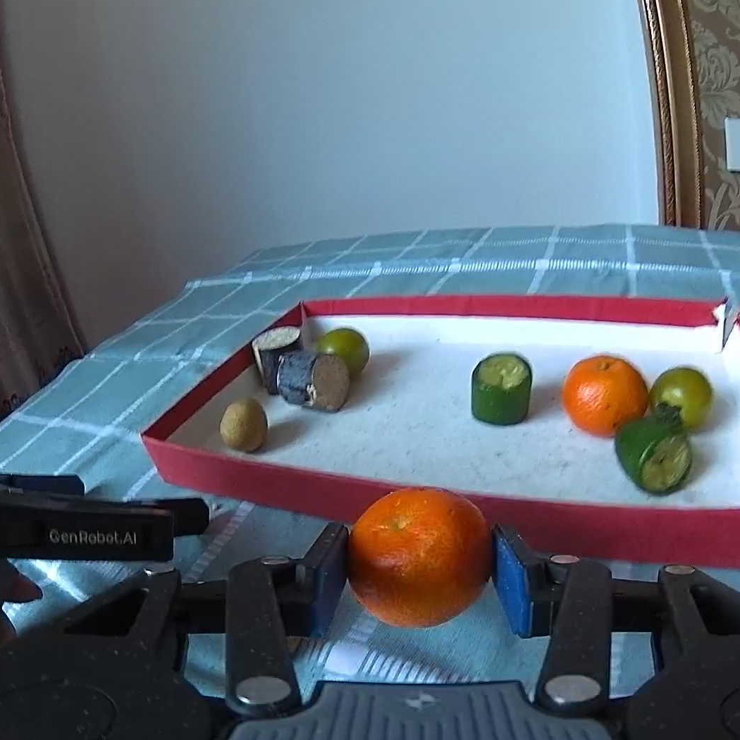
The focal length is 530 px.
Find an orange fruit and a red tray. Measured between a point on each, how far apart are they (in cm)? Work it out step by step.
Orange fruit: at (422, 557), depth ≈ 11.7 cm
Red tray: at (543, 478), depth ≈ 23.5 cm
Offset across the image ≈ 5.6 cm
Depth offset = 23.5 - 11.7 = 11.8 cm
Total distance = √(offset across the image² + depth offset²) = √(5.6² + 11.8²) = 13.1 cm
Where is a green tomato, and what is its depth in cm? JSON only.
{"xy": [684, 389], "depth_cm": 22.8}
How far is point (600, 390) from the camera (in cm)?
23.9
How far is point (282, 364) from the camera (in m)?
0.305
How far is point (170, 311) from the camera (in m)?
0.587
